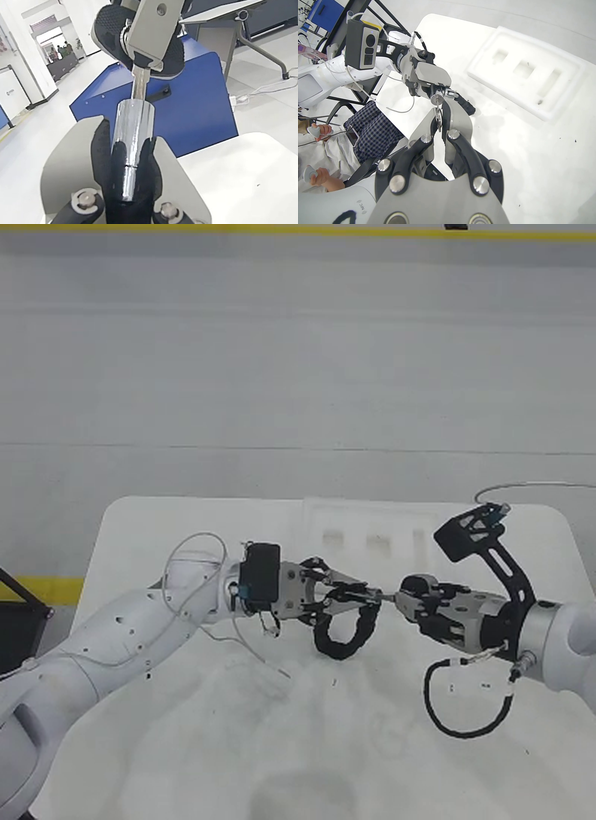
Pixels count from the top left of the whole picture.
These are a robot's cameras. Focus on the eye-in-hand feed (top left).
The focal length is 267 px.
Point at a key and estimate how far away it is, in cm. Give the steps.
Pixel: (139, 83)
Endpoints: (139, 99), (141, 68)
Size in pixels = sqrt((141 - 139)**2 + (99 - 68)**2) = 31 px
Actual size ~ 1.8 cm
Depth = focal length * actual size / size in pixels = 267 * 1.8 / 31 = 15.5 cm
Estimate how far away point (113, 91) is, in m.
0.70
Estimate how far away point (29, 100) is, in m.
6.63
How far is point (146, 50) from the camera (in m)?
0.14
